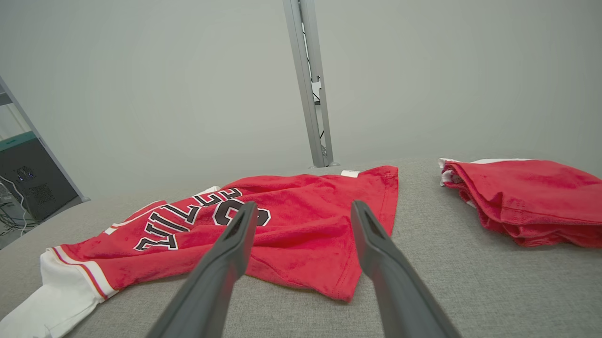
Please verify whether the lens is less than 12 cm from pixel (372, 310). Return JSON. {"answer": false}
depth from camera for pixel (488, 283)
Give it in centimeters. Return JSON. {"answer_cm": 18.8}
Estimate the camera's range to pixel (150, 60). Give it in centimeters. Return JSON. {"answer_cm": 65.0}
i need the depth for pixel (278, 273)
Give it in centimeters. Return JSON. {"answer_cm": 21.2}
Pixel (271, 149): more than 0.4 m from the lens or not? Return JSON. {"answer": true}
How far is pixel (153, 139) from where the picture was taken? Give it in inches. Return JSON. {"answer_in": 30.6}
